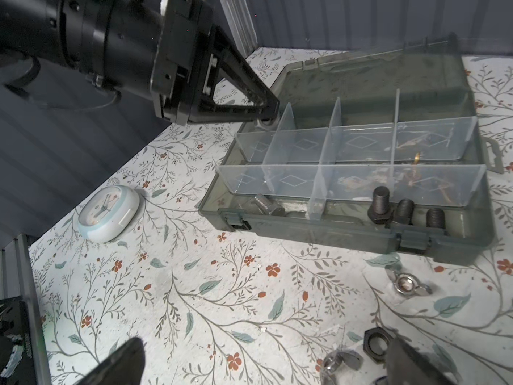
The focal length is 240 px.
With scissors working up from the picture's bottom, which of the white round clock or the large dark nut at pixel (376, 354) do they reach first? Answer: The large dark nut
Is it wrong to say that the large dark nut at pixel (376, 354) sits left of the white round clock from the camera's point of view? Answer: Yes
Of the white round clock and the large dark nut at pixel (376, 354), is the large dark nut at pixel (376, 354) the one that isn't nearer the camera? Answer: No
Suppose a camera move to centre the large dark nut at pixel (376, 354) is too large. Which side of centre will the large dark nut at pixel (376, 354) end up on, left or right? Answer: Left
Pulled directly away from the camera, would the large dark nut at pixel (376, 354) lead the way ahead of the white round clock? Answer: No
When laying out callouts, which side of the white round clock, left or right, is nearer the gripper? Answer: Right
